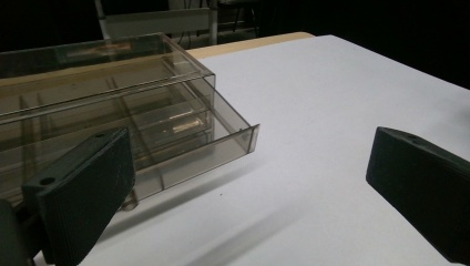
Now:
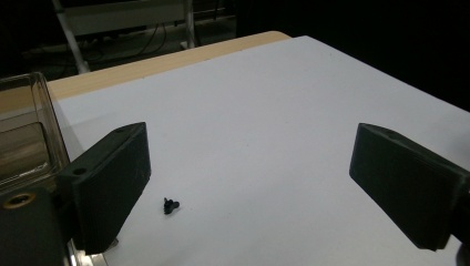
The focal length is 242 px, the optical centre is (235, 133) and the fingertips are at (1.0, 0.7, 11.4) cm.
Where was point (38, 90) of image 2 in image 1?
[167, 43]
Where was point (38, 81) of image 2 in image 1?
[165, 38]
